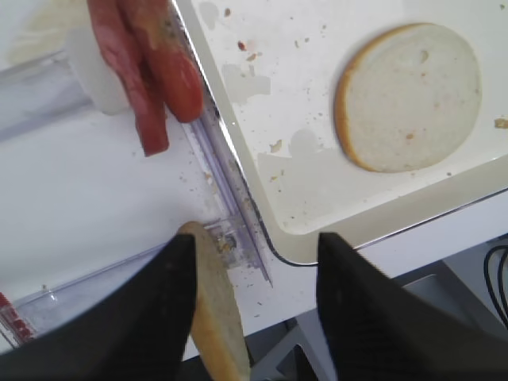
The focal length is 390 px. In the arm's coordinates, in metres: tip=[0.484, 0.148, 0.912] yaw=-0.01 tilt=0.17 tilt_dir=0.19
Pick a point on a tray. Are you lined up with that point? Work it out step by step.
Tray: at (274, 57)
Going straight down, the gripper lands at: (218, 145)
Offset right in the picture ~ 0.034 m
Offset up in the picture ~ 0.054 m
Picture right, in the arm's axes = (cos(yaw), sin(yaw)) = (cos(-0.01), sin(-0.01)) = (1.000, -0.010)
Picture up, in the arm's axes = (-sin(yaw), cos(yaw)) = (0.010, 1.000)
Move = offset right * picture right + offset up * picture up = 0.034 * (1.000, -0.010) + 0.054 * (0.010, 1.000) = (0.035, 0.054) m
New position = tip + move = (0.484, 0.148) + (0.035, 0.054) = (0.519, 0.202) m
Distance to move = sqrt(0.035**2 + 0.054**2) = 0.064 m
Lined up (within 0.02 m)? 0.064 >= 0.02, so no
